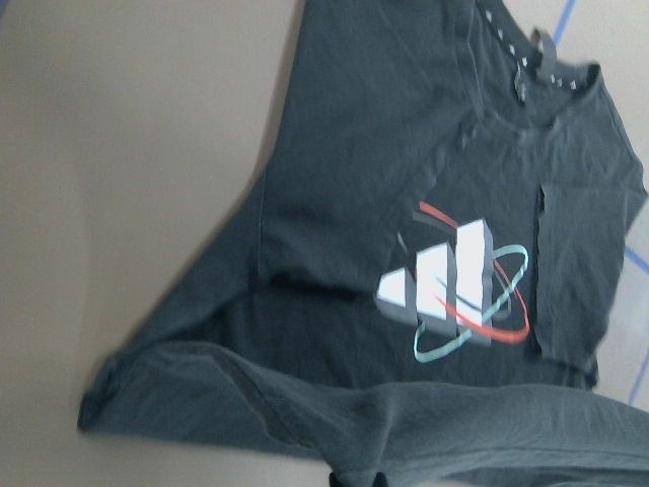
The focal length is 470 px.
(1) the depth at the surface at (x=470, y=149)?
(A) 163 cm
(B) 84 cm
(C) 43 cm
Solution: C
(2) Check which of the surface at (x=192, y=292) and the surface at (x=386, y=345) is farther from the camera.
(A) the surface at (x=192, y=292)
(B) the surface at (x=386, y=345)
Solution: B
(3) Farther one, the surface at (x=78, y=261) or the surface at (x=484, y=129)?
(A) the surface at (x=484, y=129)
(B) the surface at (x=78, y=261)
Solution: A
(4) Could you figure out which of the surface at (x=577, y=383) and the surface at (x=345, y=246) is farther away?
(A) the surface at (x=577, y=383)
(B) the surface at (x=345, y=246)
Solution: A
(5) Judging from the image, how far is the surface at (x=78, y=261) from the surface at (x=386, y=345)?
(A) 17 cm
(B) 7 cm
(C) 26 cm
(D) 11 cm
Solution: C
